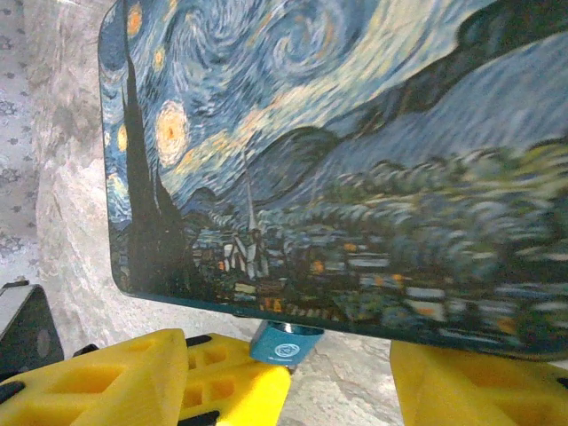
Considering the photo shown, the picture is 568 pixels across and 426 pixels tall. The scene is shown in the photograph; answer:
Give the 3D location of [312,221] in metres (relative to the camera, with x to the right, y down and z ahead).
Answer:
(0.006, 0.002, 0.078)

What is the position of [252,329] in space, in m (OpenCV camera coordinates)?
(-0.020, 0.070, 0.208)

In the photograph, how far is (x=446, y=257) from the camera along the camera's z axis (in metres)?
0.061

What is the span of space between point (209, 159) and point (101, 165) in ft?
1.015

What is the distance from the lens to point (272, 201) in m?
0.084

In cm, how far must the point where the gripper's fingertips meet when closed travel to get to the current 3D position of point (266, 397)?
6.6

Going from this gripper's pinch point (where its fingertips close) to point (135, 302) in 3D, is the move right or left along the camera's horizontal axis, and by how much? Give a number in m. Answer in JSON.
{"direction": "left", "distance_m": 0.137}

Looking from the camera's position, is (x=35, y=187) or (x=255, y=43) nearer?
(x=255, y=43)

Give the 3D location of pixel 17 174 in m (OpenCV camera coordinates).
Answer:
(-0.433, -0.062, 0.553)

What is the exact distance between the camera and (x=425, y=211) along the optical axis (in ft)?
0.207

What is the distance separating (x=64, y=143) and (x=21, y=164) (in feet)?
0.643

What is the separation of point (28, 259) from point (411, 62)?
0.662 metres

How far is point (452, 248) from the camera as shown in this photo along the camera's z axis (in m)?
0.061

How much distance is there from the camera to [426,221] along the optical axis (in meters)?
0.063

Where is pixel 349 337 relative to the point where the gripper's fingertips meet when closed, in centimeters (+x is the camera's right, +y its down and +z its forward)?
(2.9, 2.3, 6.9)

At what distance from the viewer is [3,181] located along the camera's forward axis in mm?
539

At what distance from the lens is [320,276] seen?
0.255 ft

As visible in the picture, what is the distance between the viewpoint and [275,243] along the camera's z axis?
0.085 meters

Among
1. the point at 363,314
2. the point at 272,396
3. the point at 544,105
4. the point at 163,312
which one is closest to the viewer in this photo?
the point at 544,105

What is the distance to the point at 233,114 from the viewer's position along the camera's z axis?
0.091m

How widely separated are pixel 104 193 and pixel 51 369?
319mm

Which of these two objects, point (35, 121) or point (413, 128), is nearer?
point (413, 128)

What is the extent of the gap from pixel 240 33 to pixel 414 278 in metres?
0.071

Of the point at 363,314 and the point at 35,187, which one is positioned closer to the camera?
the point at 363,314

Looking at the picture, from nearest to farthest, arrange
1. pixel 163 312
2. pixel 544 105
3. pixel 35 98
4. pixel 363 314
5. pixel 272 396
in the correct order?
pixel 544 105 → pixel 363 314 → pixel 272 396 → pixel 163 312 → pixel 35 98

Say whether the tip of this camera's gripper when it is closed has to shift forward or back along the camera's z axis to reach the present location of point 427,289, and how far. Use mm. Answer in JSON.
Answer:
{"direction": "back", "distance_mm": 30}

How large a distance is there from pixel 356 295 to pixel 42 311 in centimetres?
11.7
